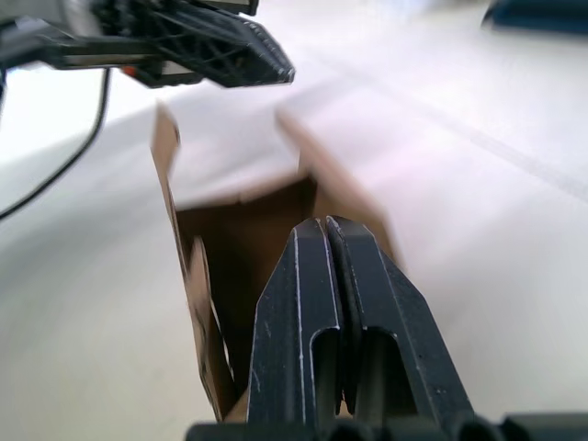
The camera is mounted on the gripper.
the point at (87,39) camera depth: 159 mm
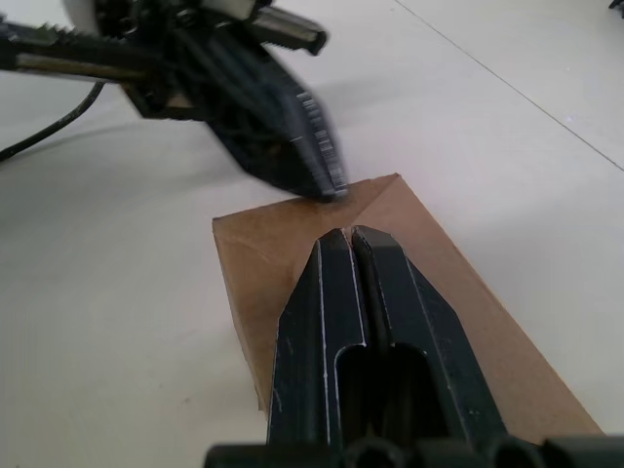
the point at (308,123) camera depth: 112 mm
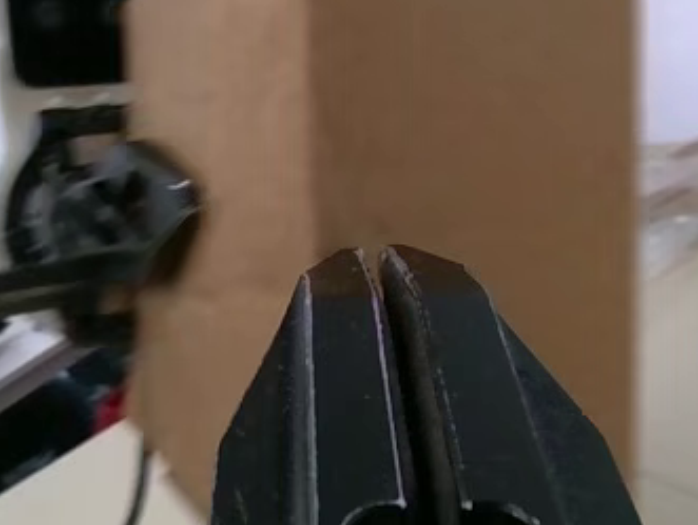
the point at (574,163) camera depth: 134 mm
